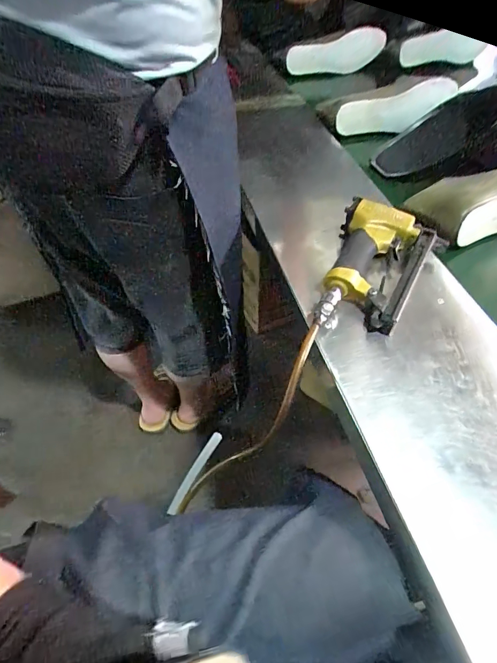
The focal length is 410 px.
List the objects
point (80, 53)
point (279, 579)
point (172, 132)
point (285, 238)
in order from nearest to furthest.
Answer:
point (279, 579), point (80, 53), point (172, 132), point (285, 238)

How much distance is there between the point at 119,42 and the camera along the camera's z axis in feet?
1.322

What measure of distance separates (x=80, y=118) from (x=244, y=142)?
46.2cm

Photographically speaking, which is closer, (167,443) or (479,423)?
(479,423)

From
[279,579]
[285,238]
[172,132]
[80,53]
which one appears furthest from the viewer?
[285,238]

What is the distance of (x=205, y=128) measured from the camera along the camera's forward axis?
0.509m

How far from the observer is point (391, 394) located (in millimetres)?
446

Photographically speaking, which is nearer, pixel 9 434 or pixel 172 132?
pixel 172 132

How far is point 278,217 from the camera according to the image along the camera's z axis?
3.422 ft

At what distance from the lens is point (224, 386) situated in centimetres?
112.1

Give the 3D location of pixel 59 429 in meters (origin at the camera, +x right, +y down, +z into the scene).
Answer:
(-0.544, 0.282, 1.178)

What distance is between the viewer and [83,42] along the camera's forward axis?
1.354 ft

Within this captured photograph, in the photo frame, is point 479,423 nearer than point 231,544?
No

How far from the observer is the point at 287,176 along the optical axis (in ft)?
3.156

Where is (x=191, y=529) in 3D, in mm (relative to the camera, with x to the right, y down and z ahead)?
(-54, 190, 393)

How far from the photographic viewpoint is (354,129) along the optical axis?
0.913 m

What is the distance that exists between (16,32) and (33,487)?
109.5cm

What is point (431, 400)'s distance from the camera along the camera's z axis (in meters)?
0.440

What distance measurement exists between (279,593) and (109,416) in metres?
0.933

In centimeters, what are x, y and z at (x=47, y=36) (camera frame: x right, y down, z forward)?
(-20.9, -30.7, 42.6)

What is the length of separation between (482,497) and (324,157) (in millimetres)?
763

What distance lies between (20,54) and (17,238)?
2.317 feet

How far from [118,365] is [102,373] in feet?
0.881
